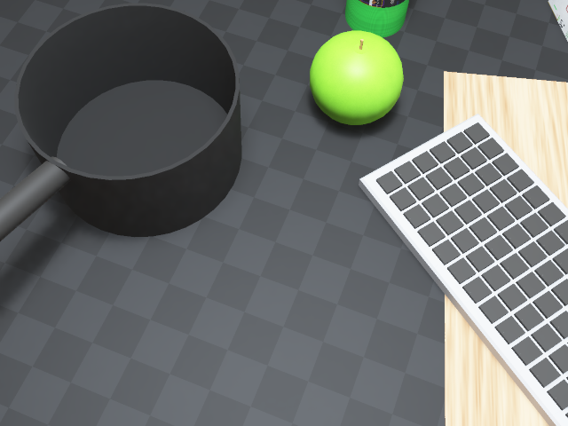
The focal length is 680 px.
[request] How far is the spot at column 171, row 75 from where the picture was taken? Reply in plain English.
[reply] The spot at column 171, row 75 sits about 63.0 cm away.
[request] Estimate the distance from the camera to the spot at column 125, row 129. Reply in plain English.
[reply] Around 61.1 cm.
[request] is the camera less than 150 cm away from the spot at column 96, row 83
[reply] Yes.
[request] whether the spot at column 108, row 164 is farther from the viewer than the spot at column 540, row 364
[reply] Yes.
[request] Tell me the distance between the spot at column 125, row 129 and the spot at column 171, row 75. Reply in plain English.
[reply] I'd say 6.7 cm.
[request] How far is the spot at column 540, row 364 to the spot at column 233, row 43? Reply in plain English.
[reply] That's roughly 40.0 cm.
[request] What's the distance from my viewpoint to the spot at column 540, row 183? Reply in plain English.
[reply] Around 57.6 cm.
